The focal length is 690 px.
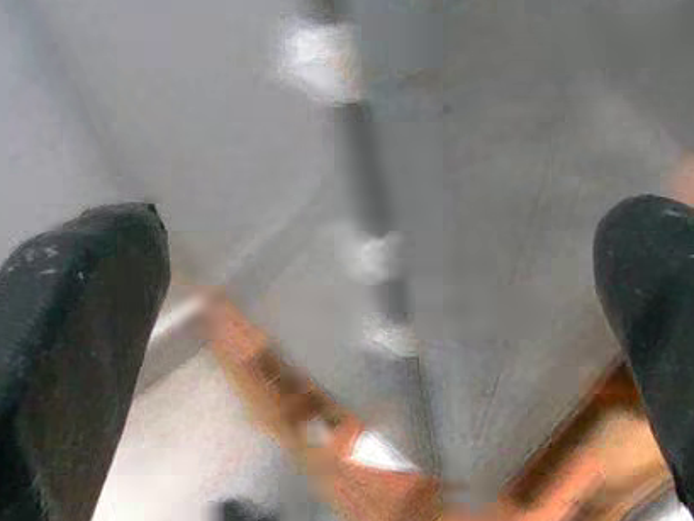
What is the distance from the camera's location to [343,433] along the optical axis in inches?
28.88

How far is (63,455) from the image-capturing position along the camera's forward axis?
0.226 feet

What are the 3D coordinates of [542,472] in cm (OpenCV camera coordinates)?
(21.2, 23.0, 76.6)

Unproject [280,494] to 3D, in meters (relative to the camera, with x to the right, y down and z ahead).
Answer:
(-0.083, 0.291, 0.880)

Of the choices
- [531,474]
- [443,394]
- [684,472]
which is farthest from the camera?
[531,474]

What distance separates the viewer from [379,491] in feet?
2.325

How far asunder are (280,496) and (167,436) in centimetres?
18.0

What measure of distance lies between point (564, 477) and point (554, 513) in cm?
4.0

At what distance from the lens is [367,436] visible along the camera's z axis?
71.2cm

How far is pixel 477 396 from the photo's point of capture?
1.643 feet

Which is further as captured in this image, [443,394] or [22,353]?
[443,394]

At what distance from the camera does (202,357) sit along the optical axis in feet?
3.301

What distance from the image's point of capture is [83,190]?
31.37 inches

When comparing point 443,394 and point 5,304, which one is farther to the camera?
point 443,394

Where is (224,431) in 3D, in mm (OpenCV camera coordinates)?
(-163, 228, 936)

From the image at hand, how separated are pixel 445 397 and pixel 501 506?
33.8cm

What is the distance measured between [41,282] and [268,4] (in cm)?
26.5

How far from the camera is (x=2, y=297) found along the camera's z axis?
6.7 centimetres

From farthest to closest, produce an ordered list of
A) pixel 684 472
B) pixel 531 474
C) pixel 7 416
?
pixel 531 474 → pixel 684 472 → pixel 7 416

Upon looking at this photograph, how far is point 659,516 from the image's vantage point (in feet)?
2.623

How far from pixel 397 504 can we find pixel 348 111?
493 millimetres

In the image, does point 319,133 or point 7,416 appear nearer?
point 7,416
